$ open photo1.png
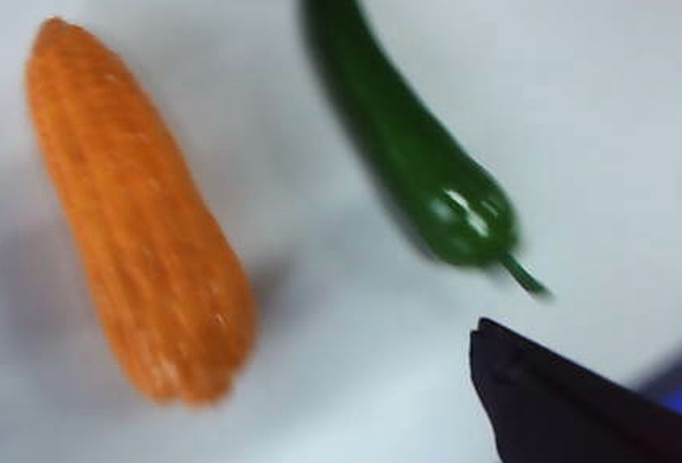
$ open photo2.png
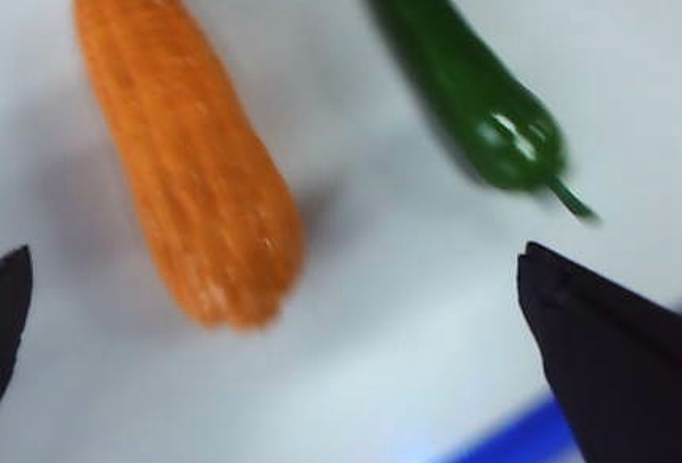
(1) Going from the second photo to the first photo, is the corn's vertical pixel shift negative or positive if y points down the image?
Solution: Positive
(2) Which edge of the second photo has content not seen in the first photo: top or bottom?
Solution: Bottom
